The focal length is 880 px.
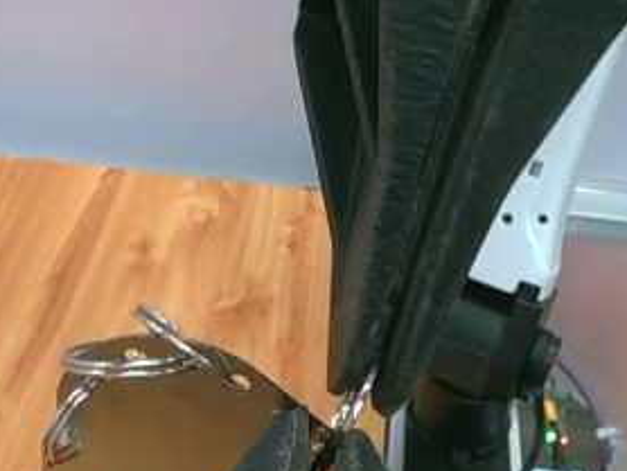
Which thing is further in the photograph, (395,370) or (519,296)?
(519,296)

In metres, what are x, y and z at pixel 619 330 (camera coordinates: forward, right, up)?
(0.685, 0.240, -0.075)

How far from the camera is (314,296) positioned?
68.8 centimetres

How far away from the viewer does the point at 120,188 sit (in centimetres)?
77.7

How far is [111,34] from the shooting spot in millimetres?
785

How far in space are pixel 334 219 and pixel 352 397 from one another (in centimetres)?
3.4

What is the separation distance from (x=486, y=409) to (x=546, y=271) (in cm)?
10.9

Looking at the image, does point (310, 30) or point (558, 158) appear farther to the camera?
point (558, 158)

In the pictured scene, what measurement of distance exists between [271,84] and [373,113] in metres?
0.67

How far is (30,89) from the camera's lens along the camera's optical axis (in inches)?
32.50

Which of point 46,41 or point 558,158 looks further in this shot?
point 46,41

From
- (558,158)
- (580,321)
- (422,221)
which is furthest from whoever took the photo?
(580,321)

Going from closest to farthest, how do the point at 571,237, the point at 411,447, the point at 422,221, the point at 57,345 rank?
the point at 422,221 < the point at 411,447 < the point at 57,345 < the point at 571,237

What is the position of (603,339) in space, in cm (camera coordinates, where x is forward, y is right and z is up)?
(67.5, 22.5, -8.0)

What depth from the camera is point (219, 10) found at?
0.76m

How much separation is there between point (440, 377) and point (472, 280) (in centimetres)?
6.2

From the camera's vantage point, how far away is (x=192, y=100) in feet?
2.68

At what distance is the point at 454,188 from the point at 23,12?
724 mm

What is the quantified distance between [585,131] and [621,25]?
36.0cm

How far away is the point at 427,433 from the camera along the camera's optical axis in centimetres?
56.7

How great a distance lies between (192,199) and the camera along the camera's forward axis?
772 millimetres

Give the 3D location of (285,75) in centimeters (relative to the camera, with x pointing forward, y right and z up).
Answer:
(79.5, -2.4, 13.9)

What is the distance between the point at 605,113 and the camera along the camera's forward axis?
77.8 centimetres
